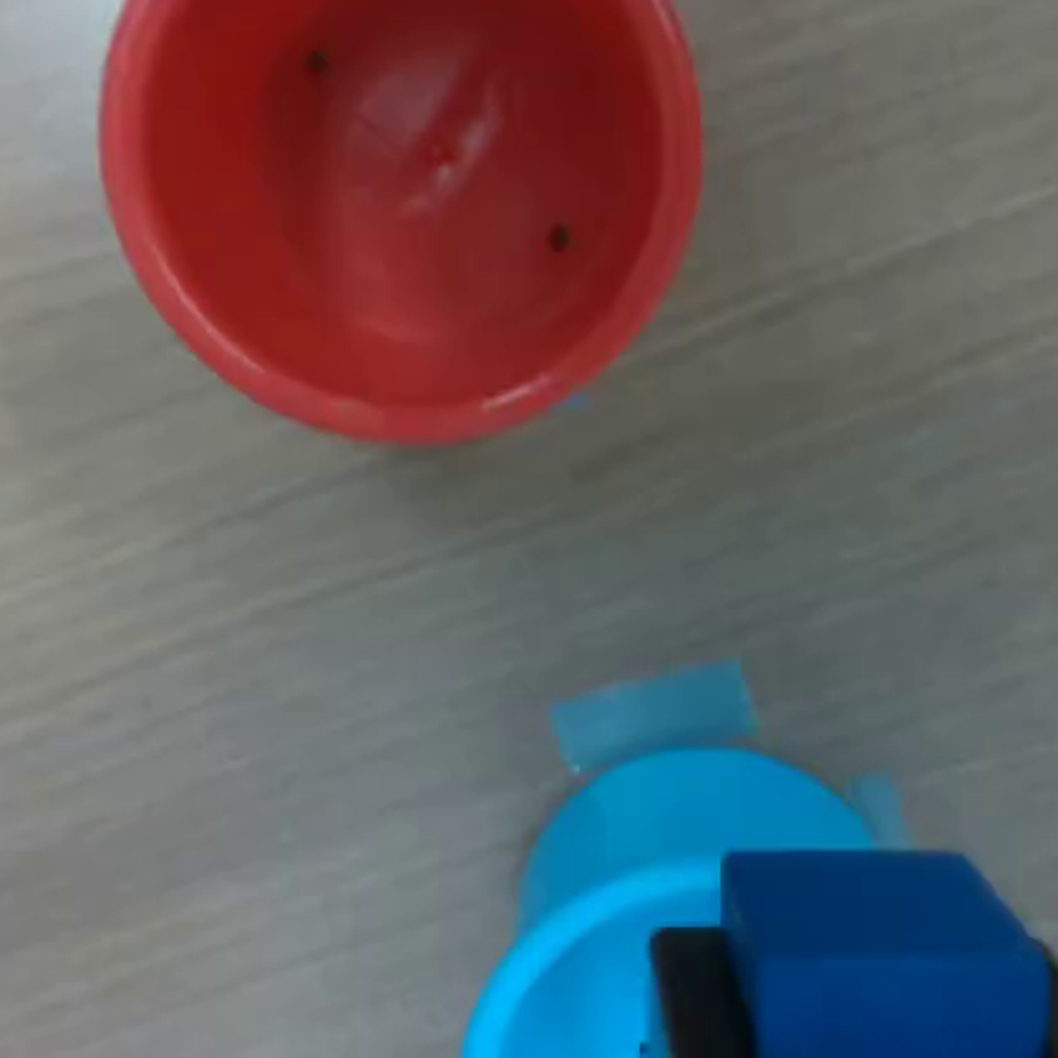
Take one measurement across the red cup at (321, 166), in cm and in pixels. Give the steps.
Real size ≈ 9.5 cm
Edge pixels: (104, 166), (699, 166)
Apparent size = 699 − 104 = 595 px
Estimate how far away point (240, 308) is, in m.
0.265
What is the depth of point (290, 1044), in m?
0.366
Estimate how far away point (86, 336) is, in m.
0.329
